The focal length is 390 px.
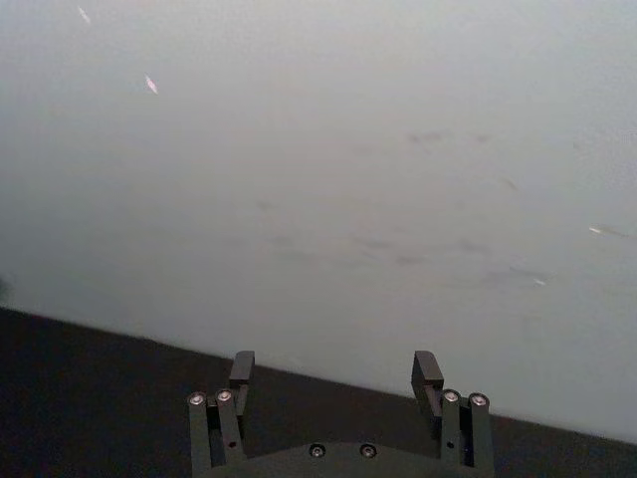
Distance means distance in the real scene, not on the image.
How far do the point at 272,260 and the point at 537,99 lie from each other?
0.309m

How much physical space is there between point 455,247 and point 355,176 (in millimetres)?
118

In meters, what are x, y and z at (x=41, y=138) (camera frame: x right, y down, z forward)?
(-0.392, -0.143, 0.553)

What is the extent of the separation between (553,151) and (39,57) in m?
0.607

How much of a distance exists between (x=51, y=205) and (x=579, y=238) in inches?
26.99

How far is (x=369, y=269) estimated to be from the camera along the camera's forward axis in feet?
1.371

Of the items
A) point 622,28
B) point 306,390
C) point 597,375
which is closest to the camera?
point 622,28

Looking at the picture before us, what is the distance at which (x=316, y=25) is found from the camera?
35.7 cm

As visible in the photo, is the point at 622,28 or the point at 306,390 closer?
the point at 622,28

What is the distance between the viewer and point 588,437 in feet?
1.217

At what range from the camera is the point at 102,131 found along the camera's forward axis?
50.4 cm

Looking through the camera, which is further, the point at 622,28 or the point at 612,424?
the point at 612,424

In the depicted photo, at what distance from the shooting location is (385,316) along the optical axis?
430 mm

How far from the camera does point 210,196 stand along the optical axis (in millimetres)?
469

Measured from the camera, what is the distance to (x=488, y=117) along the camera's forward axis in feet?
1.077

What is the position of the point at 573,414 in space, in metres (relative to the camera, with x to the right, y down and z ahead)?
(0.254, 0.173, 0.383)

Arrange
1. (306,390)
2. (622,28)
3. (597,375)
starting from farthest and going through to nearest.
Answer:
(306,390) > (597,375) > (622,28)

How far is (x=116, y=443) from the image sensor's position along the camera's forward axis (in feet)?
1.347

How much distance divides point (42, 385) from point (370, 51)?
571mm

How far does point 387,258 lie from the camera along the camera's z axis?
0.406 metres

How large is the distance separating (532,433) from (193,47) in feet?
1.715

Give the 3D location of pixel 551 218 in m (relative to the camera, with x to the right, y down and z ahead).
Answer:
(0.203, -0.018, 0.335)

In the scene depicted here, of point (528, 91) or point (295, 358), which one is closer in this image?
point (528, 91)
